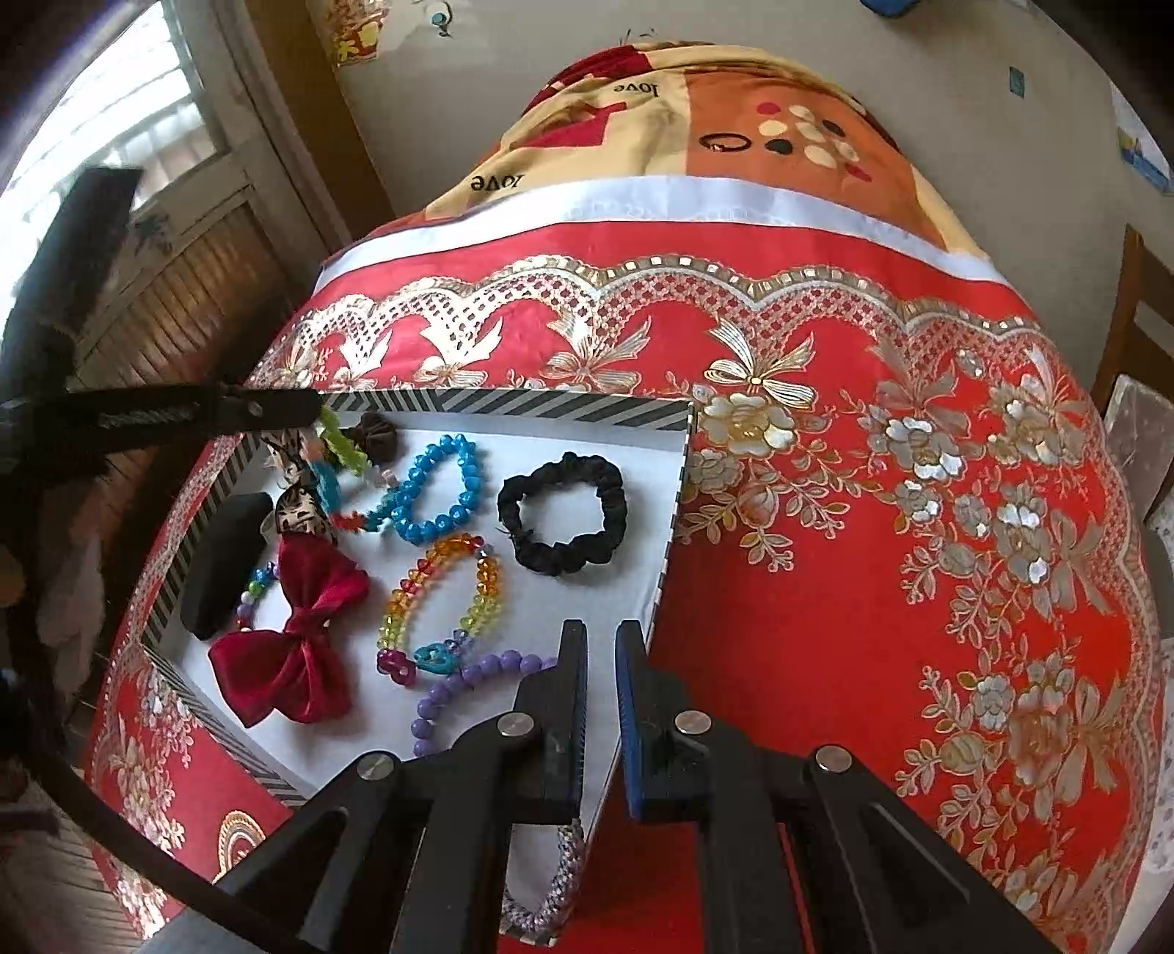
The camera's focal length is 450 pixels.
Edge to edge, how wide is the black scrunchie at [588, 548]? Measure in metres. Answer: Approximately 0.057 m.
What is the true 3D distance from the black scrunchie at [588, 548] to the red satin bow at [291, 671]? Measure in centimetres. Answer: Approximately 16.2 cm.
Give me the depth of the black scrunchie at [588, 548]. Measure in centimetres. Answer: Approximately 19.5 cm.
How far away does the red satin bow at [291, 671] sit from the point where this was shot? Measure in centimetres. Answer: Approximately 18.1 cm.
